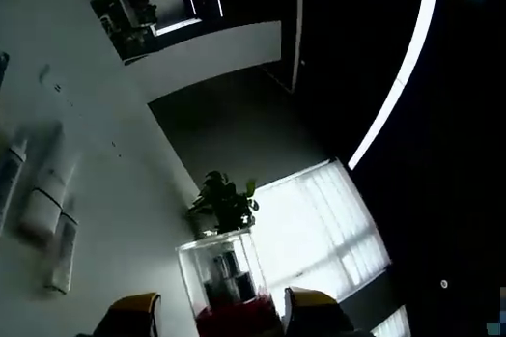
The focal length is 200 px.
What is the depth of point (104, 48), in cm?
46.7
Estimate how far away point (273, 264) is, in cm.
232.0
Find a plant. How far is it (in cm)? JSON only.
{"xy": [219, 201], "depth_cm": 94.4}
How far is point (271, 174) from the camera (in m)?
2.69
